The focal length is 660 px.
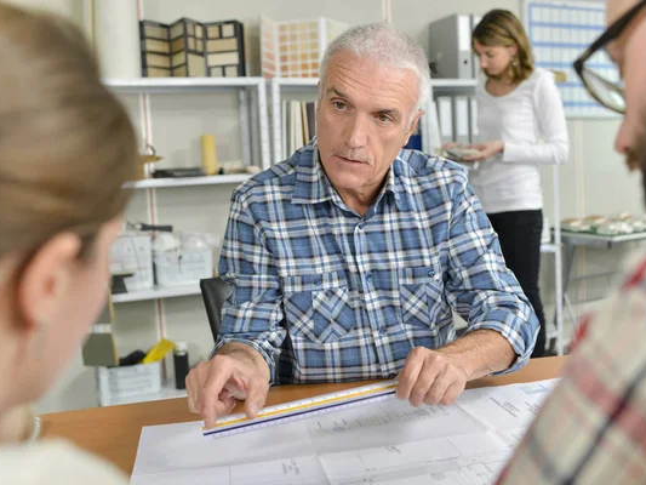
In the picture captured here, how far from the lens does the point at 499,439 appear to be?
0.94 m

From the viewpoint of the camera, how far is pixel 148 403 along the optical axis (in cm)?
114

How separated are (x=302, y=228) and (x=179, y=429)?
0.51 m

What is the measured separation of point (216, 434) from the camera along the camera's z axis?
994 millimetres

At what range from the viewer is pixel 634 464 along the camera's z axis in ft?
1.16

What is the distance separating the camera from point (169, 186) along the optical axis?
2.87 metres

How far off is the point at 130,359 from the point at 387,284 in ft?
5.72

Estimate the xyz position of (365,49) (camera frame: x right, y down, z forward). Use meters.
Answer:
(0.09, -0.40, 1.36)

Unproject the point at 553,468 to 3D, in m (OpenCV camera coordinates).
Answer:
(0.14, 0.13, 0.39)

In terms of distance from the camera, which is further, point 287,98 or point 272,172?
point 287,98

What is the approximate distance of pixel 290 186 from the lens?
4.64ft

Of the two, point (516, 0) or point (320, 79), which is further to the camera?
point (516, 0)

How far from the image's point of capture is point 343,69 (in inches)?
53.6

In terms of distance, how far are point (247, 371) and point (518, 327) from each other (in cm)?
51

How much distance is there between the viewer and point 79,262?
43 centimetres

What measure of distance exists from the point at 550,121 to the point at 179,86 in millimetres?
1547

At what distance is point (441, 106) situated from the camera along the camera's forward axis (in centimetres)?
310

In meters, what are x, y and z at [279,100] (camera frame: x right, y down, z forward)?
(-0.18, -0.60, 2.79)

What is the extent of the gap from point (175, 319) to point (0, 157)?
9.09 ft

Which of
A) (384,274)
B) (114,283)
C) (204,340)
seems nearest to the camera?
(384,274)

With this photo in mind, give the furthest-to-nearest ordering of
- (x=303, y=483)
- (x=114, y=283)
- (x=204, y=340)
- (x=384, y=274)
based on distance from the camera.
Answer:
(x=204, y=340), (x=114, y=283), (x=384, y=274), (x=303, y=483)

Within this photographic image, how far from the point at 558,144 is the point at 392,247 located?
155 cm
